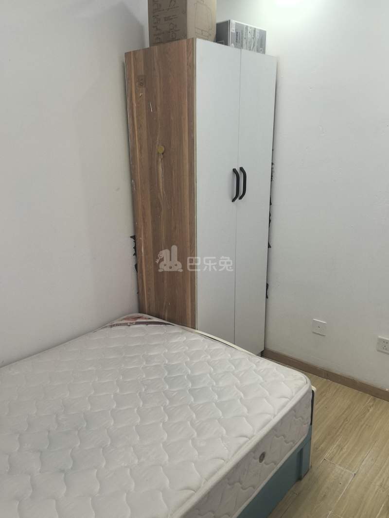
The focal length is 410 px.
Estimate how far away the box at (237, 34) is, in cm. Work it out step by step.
Endpoints: (216, 29), (266, 42)
Physical size ≈ 27.7 cm
Size in the image = √((266 − 216)² + (42 − 29)²) = 52 px
Depth = focal length × physical size / size in the image = 410 × 27.7 / 52 = 218.4 cm
